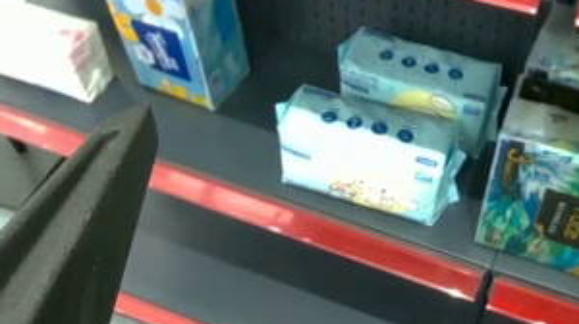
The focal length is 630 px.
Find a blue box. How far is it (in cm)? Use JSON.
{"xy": [180, 24], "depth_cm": 75.6}
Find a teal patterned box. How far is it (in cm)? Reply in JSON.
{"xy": [568, 180], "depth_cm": 59.3}
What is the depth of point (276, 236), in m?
1.15
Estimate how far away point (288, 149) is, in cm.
72.4
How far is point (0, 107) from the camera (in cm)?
86.5
